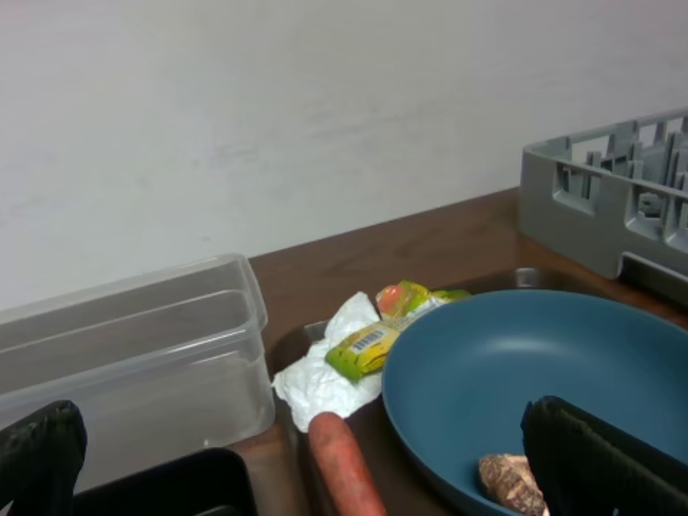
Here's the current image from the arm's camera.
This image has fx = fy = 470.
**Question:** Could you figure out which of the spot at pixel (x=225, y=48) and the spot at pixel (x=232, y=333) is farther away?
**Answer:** spot at pixel (x=225, y=48)

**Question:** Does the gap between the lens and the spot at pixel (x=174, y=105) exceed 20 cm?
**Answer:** yes

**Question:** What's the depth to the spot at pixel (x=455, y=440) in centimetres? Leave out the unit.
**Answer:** 30.9

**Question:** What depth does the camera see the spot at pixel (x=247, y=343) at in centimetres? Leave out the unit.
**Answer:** 30.2

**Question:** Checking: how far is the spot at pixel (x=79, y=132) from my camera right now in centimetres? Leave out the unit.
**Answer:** 50.0

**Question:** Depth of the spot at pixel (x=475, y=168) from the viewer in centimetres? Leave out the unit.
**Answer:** 69.4

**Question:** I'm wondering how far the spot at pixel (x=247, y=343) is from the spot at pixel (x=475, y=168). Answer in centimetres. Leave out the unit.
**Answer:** 50.2

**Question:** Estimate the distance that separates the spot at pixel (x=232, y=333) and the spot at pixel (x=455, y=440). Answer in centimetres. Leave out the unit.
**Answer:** 16.1

